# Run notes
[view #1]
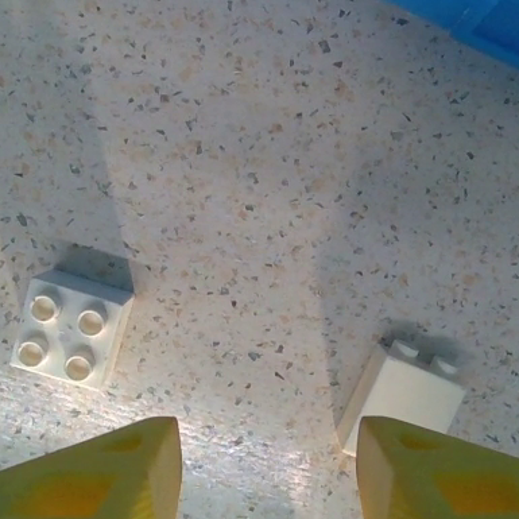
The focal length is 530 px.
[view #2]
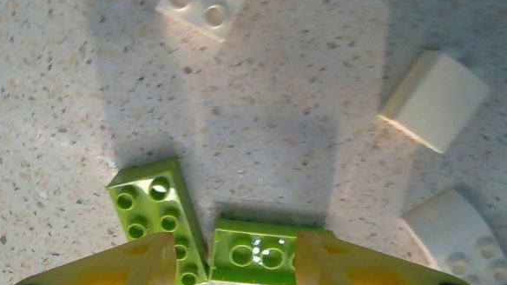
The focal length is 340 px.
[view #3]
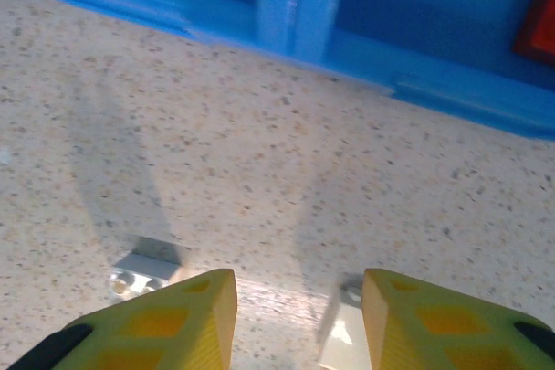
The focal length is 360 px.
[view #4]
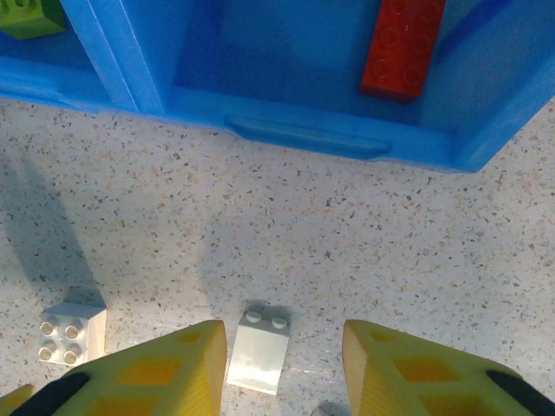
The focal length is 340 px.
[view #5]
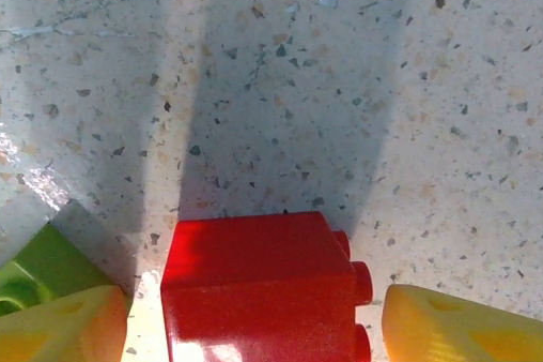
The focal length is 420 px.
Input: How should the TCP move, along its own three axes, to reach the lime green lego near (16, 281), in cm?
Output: Left by 5.3cm, then up by 0.6cm, then forward by 0.1cm
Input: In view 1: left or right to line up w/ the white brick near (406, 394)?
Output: Right
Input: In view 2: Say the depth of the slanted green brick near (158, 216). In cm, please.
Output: 16.1cm
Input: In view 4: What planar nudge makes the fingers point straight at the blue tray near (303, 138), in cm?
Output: Right by 1.0cm, then up by 3.3cm
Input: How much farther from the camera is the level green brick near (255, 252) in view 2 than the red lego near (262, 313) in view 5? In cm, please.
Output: 9.3cm
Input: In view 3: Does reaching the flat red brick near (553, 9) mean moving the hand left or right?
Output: Right
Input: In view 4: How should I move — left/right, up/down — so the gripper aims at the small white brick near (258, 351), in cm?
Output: Left by 1.4cm, then down by 9.1cm
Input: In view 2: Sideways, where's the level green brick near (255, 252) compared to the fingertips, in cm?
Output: Right by 1.1cm
